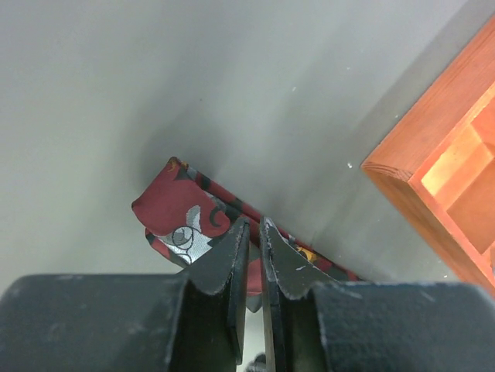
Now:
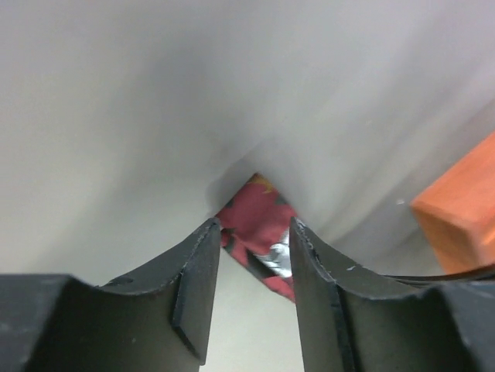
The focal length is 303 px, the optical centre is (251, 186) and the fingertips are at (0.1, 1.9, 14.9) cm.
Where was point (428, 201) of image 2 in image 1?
[376, 160]
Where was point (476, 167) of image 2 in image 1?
[420, 116]
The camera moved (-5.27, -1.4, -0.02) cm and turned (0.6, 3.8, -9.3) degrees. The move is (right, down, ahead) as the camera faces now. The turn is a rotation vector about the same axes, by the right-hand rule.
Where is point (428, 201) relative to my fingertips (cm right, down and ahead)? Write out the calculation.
Match in image 1: (376, 160)
Lens distortion: small
With the camera's turn undone = (376, 160) rotated by (-0.6, -3.8, 9.3) degrees = (355, 182)
Shift in x = 355 - 428 = -73 px
Pixels from centre = 355 - 251 = 104 px
Depth = (focal length * move right - pixels from centre * move ahead) / shift = (303 * (-5.27) - 104 * (-0.02)) / (-73) = (-1596.81 - (-2.08)) / (-73) = -1594.73 / (-73) = 21.8 cm
Right of the camera ≈ 12.9 cm
Down from the camera ≈ 1.1 cm
From the fingertips = (right, down, depth) - fingertips = (12.9, 1.1, 21.8) - (0.1, 1.9, 14.9) = (12.8, -0.8, 6.9) cm
Would the fingertips close on that exact spot? no
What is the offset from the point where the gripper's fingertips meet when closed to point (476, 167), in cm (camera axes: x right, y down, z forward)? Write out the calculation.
Match in image 1: (420, 116)
Lens distortion: small
With the camera's turn undone = (420, 116) rotated by (-0.6, -3.8, 9.3) degrees = (403, 147)
Shift in x = 403 - 476 = -73 px
Pixels from centre = 403 - 251 = 152 px
Depth = (focal length * move right - pixels from centre * move ahead) / shift = (303 * (-5.27) - 152 * (-0.02)) / (-73) = (-1596.81 - (-3.04)) / (-73) = -1593.77 / (-73) = 21.8 cm
Right of the camera ≈ 16.4 cm
Down from the camera ≈ -1.4 cm
From the fingertips = (right, down, depth) - fingertips = (16.4, -1.4, 21.8) - (0.1, 1.9, 14.9) = (16.3, -3.3, 6.9) cm
Would the fingertips close on that exact spot? no
